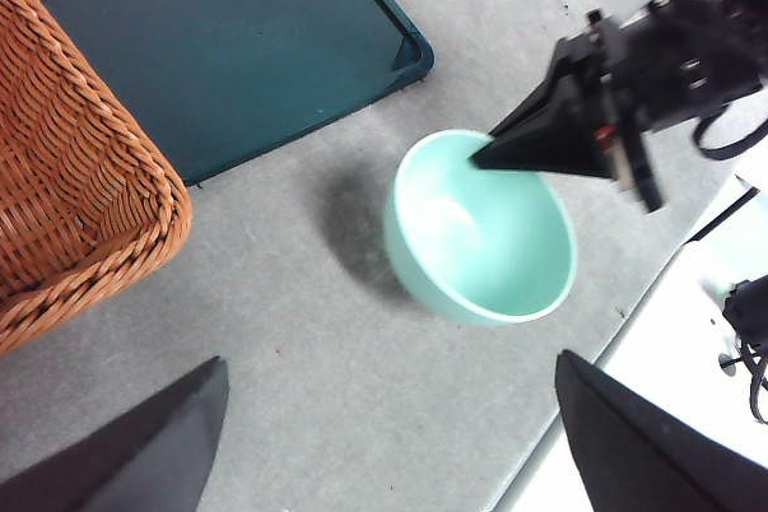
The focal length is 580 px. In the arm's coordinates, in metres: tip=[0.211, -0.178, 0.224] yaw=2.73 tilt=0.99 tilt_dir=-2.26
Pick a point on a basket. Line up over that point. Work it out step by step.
Basket: pixel (54, 180)
Spot straight below the gripper: (237, 509)
Gap right in the image: about -0.120 m
Gap up in the image: about 0.146 m
Image right, in the arm's axes = (cos(yaw), sin(yaw)) = (cos(2.73), sin(2.73)) = (-0.916, 0.400)
Image up, in the arm's axes = (-sin(yaw), cos(yaw)) = (-0.400, -0.916)
Move = gap right * image right + gap up * image up = -0.120 * (-0.916, 0.400) + 0.146 * (-0.400, -0.916) = (0.052, -0.182) m
Goal = tip + move = (0.211, -0.178) + (0.052, -0.182) = (0.263, -0.360) m
Length of the move = sqrt(0.052^2 + (-0.182)^2) = 0.189 m
Lined up already (within 0.02 m)? 0.189 >= 0.02, so no
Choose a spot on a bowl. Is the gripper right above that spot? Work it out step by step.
Bowl: pixel (480, 231)
Spot straight below the gripper: (237, 509)
Gap right in the image: about 0.134 m
Gap up in the image: about 0.173 m
Image right, in the arm's axes = (cos(yaw), sin(yaw)) = (cos(2.73), sin(2.73)) = (-0.916, 0.400)
Image up, in the arm's axes = (-sin(yaw), cos(yaw)) = (-0.400, -0.916)
Move = gap right * image right + gap up * image up = 0.134 * (-0.916, 0.400) + 0.173 * (-0.400, -0.916) = (-0.192, -0.105) m
Goal = tip + move = (0.211, -0.178) + (-0.192, -0.105) = (0.019, -0.283) m
Length of the move = sqrt((-0.192)^2 + (-0.105)^2) = 0.219 m
Lined up (within 0.02 m)? 0.219 >= 0.02, so no
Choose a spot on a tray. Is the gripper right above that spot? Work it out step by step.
Tray: pixel (231, 40)
Spot straight below the gripper: (237, 509)
Gap right in the image: about -0.050 m
Gap up in the image: about 0.292 m
Image right, in the arm's axes = (cos(yaw), sin(yaw)) = (cos(2.73), sin(2.73)) = (-0.916, 0.400)
Image up, in the arm's axes = (-sin(yaw), cos(yaw)) = (-0.400, -0.916)
Move = gap right * image right + gap up * image up = -0.050 * (-0.916, 0.400) + 0.292 * (-0.400, -0.916) = (-0.071, -0.287) m
Goal = tip + move = (0.211, -0.178) + (-0.071, -0.287) = (0.140, -0.465) m
Length of the move = sqrt((-0.071)^2 + (-0.287)^2) = 0.296 m
Lined up (within 0.02 m)? 0.296 >= 0.02, so no
